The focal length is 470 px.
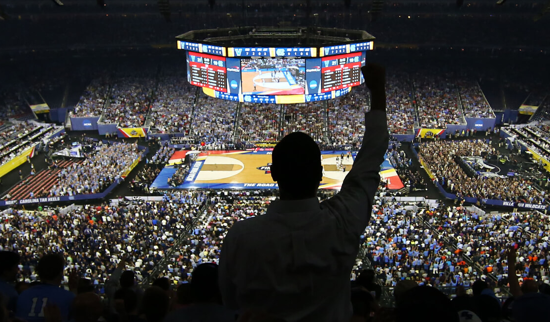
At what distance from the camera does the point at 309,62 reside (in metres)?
27.6

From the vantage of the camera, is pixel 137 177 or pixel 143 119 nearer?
pixel 137 177

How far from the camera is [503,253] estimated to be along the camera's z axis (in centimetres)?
1558

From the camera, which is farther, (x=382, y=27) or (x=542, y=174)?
(x=382, y=27)

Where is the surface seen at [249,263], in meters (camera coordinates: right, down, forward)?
(-0.11, 0.45, 2.09)

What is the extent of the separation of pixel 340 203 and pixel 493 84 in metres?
47.8

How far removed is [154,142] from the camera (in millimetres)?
36838

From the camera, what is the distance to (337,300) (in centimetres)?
225

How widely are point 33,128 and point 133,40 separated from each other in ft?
54.7

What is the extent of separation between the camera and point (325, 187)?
27352mm

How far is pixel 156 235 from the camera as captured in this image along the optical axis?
62.3ft

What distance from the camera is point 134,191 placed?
27.5 meters

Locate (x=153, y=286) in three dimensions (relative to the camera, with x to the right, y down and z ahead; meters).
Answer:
(-1.18, 1.23, 4.61)

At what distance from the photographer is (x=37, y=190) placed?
90.5ft

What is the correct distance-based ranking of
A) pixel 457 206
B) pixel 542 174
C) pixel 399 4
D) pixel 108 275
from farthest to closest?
pixel 399 4 > pixel 542 174 > pixel 457 206 > pixel 108 275

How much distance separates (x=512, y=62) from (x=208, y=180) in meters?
34.3

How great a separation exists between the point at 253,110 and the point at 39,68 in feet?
74.6

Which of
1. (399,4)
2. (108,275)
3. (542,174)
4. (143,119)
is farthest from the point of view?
(399,4)

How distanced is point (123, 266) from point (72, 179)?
1815 cm

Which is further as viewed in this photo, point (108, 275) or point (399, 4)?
point (399, 4)

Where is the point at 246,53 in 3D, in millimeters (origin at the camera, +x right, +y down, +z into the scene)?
(-1579, -6023, 27101)

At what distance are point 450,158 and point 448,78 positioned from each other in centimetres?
1835

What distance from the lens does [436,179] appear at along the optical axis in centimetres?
2707
